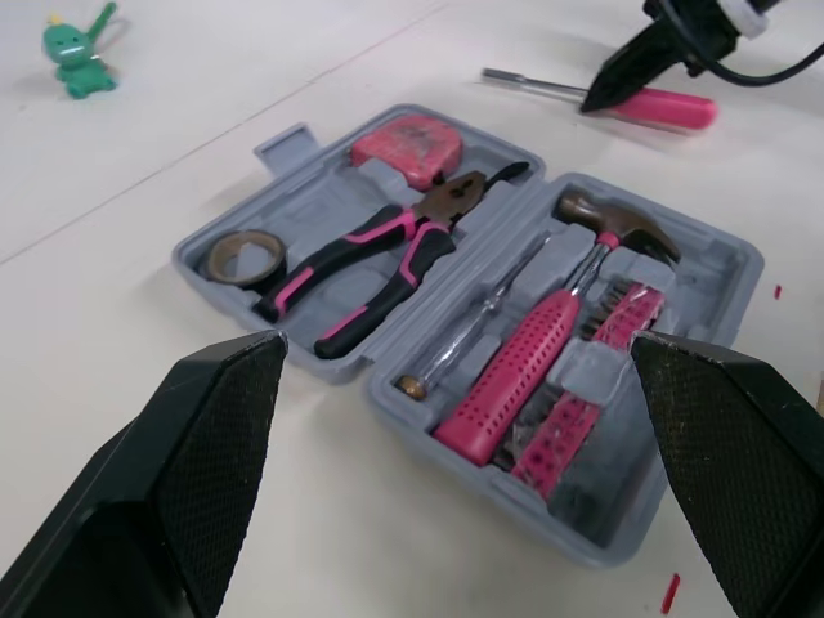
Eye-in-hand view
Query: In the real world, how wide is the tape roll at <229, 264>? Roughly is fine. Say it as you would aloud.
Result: Four centimetres
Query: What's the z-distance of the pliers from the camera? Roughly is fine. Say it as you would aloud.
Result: Twenty-eight centimetres
